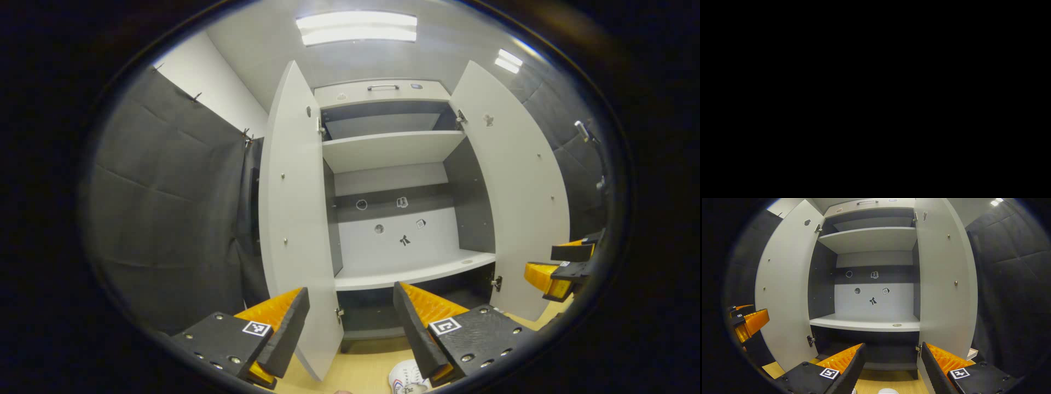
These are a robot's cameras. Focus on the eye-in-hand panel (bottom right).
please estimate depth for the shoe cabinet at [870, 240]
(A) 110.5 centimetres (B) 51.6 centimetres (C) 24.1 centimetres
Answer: B
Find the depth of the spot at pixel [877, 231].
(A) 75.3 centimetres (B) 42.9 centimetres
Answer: B
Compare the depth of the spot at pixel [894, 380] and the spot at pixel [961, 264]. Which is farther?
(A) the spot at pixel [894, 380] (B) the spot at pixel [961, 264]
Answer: A
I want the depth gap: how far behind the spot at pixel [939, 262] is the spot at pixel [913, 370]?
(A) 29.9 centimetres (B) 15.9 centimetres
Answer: B
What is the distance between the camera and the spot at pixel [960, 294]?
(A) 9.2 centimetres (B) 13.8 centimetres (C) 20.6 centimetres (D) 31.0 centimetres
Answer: B
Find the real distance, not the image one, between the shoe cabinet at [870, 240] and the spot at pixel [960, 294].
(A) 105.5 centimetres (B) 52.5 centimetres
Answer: B
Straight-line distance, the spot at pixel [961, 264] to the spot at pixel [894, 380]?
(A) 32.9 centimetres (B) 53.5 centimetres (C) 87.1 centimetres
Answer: B
